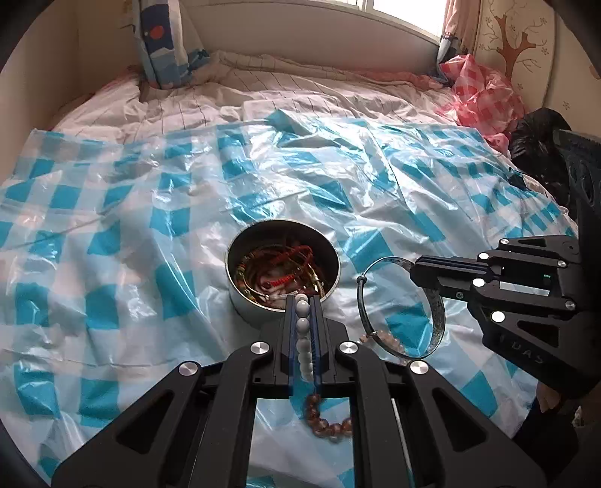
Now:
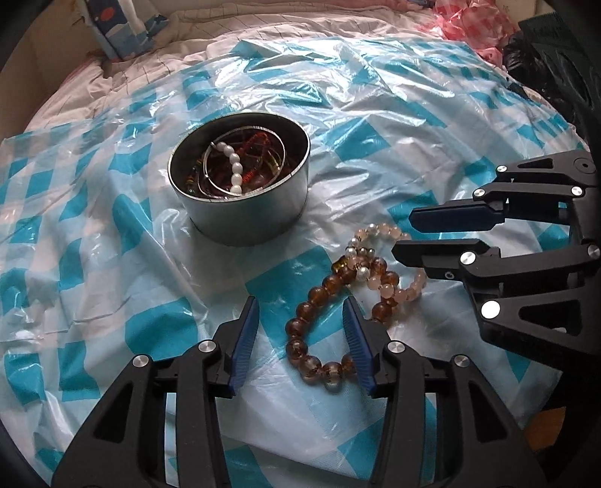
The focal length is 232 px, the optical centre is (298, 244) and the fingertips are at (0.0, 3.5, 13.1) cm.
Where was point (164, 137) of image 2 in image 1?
[203, 207]
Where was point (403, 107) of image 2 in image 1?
[413, 223]
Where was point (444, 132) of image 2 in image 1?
[442, 247]
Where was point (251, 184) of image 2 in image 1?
[287, 287]
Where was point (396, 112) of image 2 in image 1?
[406, 227]
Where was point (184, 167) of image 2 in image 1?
[236, 261]
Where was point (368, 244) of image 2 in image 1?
[368, 345]
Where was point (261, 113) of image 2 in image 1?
[301, 224]
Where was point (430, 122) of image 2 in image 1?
[432, 238]
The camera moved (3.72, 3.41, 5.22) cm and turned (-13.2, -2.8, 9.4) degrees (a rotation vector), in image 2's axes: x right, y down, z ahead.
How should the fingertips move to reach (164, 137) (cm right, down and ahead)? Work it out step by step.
In image 1: (203, 207)
Lens distortion: too large to triangulate
Depth ~ 22.0 cm
Right of the camera ~ -15.9 cm
Down from the camera ~ -12.7 cm
Offset = (right, down, depth) - fingertips = (-15.9, -12.7, 22.0) - (0.0, 3.5, 13.1) = (-15.9, -16.2, 8.9) cm
If I closed now, would that point be between the fingertips? no
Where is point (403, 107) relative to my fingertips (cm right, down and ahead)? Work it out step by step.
In image 1: (413, 223)
Lens distortion: too large to triangulate
Depth ~ 20.4 cm
Right of the camera ~ 11.6 cm
Down from the camera ~ -15.1 cm
Offset = (right, down, depth) - fingertips = (11.6, -15.1, 20.4) - (0.0, 3.5, 13.1) = (11.6, -18.6, 7.3) cm
If I closed now, would that point be between the fingertips? no
